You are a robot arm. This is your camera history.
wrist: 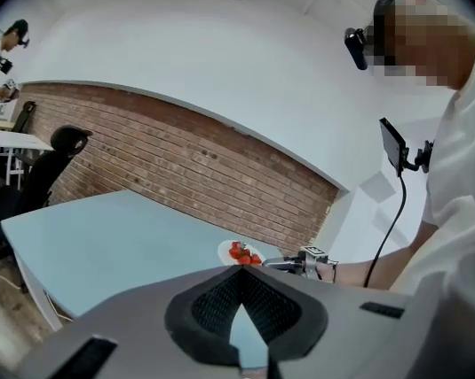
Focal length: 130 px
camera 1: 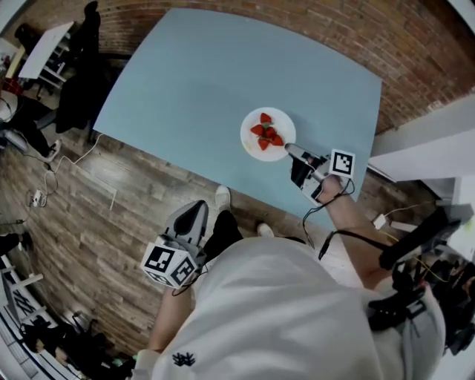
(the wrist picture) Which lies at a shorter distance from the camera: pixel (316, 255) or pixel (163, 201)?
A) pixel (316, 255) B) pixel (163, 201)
A
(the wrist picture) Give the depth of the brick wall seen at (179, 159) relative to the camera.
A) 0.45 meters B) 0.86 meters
B
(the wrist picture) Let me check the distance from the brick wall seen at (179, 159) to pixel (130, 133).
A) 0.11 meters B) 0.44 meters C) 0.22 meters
B
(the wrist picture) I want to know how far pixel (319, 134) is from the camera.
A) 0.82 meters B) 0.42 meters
A
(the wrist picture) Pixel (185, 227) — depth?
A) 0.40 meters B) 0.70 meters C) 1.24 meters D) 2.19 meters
B
